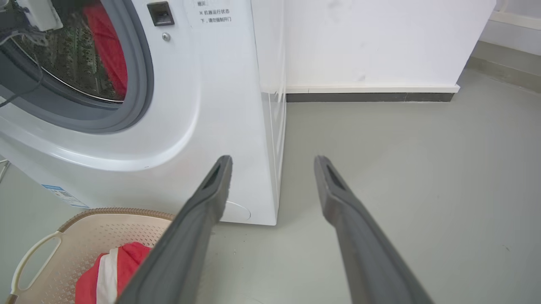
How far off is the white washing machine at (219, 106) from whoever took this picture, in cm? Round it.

27 cm

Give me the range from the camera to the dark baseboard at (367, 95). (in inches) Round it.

34 in

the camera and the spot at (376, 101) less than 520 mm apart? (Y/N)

N

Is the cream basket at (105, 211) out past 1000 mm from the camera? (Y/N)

N

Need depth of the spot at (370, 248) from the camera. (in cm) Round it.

6 cm

